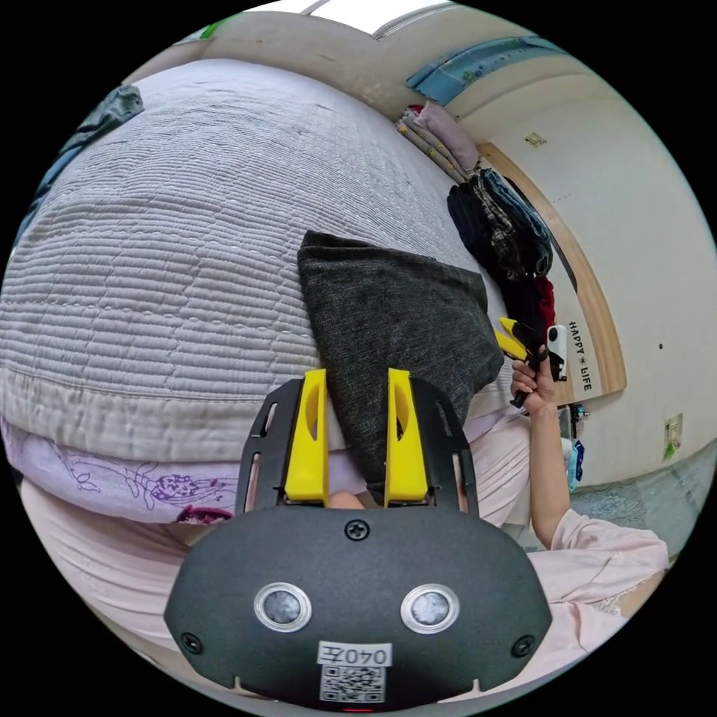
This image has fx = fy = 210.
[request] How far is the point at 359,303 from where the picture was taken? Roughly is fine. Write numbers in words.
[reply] twenty-two centimetres
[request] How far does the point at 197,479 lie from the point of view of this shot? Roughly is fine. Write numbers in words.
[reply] twelve centimetres
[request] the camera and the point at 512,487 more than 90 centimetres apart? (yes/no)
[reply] no
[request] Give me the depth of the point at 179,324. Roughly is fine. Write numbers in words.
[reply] thirteen centimetres
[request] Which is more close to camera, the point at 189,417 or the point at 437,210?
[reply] the point at 189,417
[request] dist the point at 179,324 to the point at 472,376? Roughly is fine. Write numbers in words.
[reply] thirty-five centimetres
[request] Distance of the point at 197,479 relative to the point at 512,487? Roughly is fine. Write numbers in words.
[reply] fifty-eight centimetres
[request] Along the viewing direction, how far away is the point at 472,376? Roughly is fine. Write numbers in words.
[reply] twenty-eight centimetres
